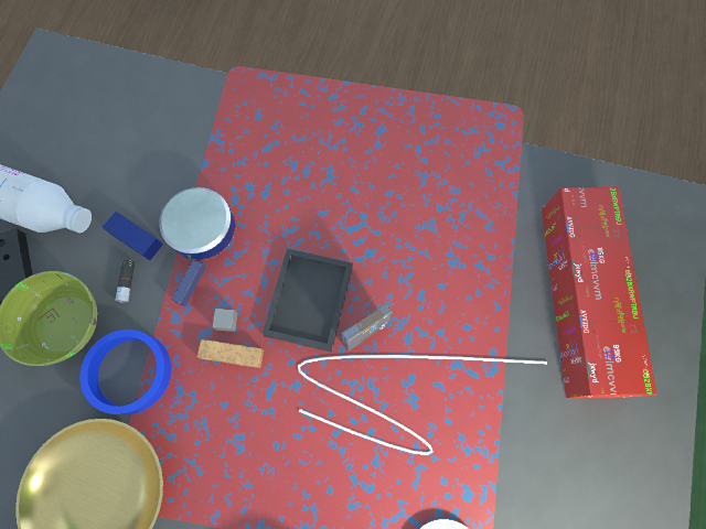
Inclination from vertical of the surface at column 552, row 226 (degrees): 0 deg
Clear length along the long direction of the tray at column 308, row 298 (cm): 9.4 centimeters
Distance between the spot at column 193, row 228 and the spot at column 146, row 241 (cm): 6.2 centimeters
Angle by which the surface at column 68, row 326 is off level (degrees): 0 deg
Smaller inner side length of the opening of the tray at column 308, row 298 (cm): 6.9 centimeters
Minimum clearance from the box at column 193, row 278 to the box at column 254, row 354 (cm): 4.9 centimeters
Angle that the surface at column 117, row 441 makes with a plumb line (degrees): 58 deg
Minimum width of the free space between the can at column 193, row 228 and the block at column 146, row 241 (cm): 0.9 centimeters
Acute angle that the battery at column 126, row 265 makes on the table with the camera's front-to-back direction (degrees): 1 deg
